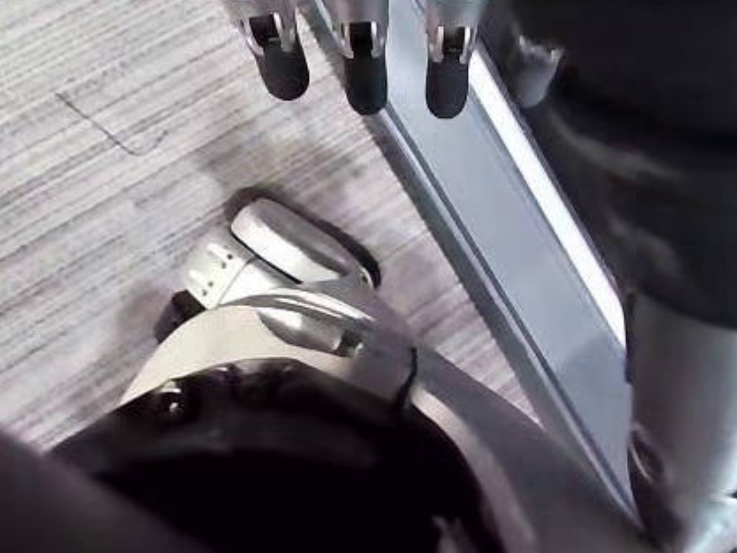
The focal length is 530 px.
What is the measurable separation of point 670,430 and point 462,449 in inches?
1.52

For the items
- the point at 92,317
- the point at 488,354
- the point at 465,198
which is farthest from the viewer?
the point at 488,354

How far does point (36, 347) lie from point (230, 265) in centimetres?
20.7

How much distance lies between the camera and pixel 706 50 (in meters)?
0.05

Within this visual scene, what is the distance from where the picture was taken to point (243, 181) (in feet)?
1.98

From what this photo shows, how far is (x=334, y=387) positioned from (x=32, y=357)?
0.57m

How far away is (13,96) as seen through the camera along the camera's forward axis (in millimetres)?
570

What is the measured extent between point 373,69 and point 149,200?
1.575 feet

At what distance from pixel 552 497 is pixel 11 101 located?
0.65 m

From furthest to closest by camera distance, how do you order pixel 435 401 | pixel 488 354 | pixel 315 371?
pixel 488 354 > pixel 315 371 > pixel 435 401

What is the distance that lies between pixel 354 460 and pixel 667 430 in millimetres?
63

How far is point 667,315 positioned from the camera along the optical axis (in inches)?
2.84

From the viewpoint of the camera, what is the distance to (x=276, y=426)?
0.13 meters

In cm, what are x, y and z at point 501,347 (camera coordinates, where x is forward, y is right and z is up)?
(64.5, 16.2, -8.5)

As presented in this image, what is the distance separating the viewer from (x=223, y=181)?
23.69 inches

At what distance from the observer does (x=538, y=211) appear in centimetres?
50.6

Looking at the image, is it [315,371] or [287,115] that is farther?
[287,115]

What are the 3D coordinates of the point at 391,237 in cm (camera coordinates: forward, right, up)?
(63.1, 2.9, 4.6)

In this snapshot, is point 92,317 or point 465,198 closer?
point 465,198

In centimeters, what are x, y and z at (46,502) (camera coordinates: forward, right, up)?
(6.8, -3.6, -2.5)

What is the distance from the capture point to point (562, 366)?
52.3cm

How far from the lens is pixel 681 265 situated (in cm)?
6.5

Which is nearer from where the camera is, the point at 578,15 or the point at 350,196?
the point at 578,15
